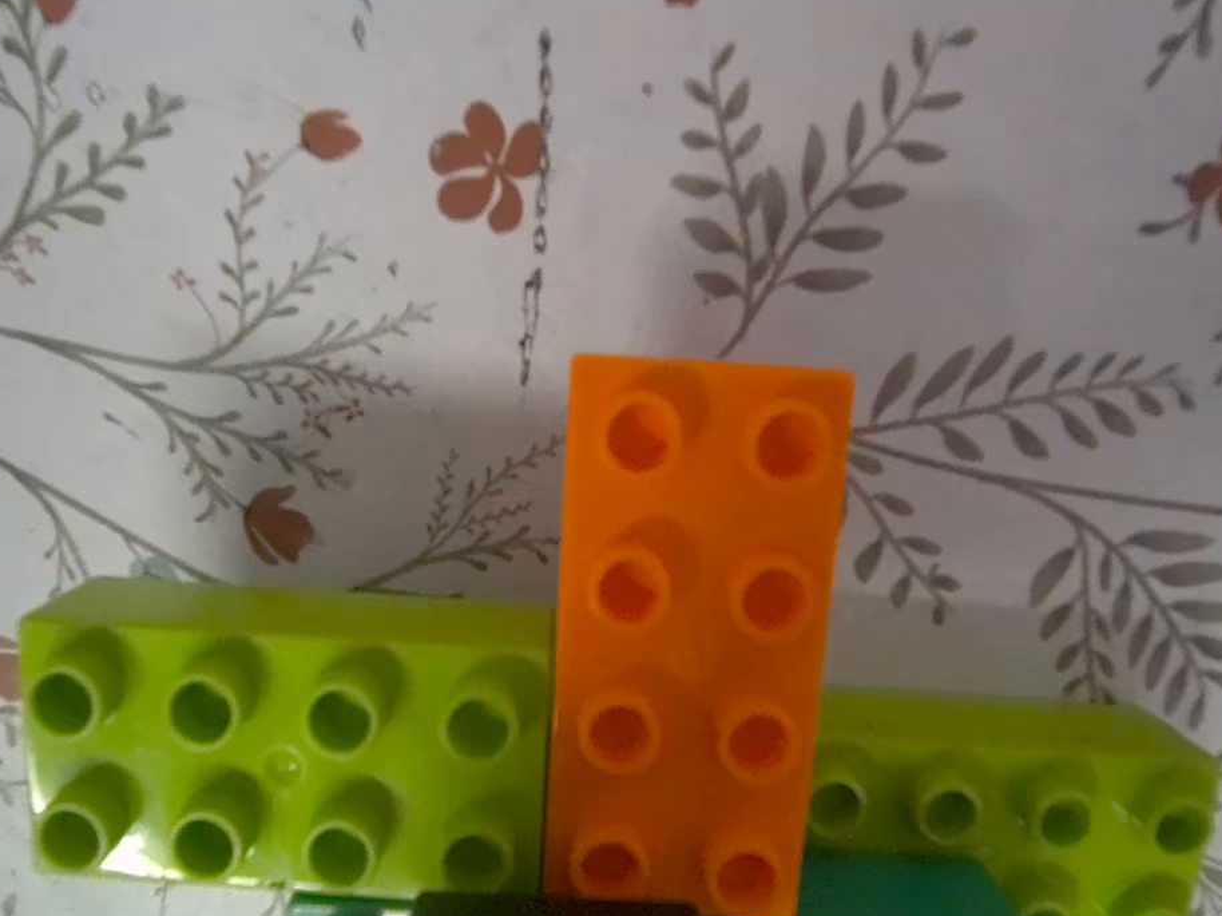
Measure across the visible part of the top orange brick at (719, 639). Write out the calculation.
Real size ≈ 3.1 cm
Edges: (557, 627), (824, 648)
Size in the image = √((824 - 557)² + (648 - 627)²) = 268 px
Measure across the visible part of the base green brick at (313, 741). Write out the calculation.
Real size ≈ 6.3 cm
Edges: (24, 722), (544, 757)
Size in the image = √((544 - 24)² + (757 - 722)²) = 521 px
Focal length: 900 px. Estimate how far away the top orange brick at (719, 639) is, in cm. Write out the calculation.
Distance from the camera = focal length · real size / size in the image = 900 · 3.1 / 268 = 10.4 cm
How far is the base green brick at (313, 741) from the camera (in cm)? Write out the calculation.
Distance from the camera = focal length · real size / size in the image = 900 · 6.3 / 521 = 10.9 cm
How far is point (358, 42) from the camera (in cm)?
13.0
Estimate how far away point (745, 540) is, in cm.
10.2
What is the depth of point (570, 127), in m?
0.13
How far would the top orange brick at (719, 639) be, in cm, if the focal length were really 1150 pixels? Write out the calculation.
Distance from the camera = focal length · real size / size in the image = 1150 · 3.1 / 268 = 13.3 cm
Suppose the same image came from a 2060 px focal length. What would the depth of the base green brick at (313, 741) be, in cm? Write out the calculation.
Distance from the camera = focal length · real size / size in the image = 2060 · 6.3 / 521 = 24.9 cm
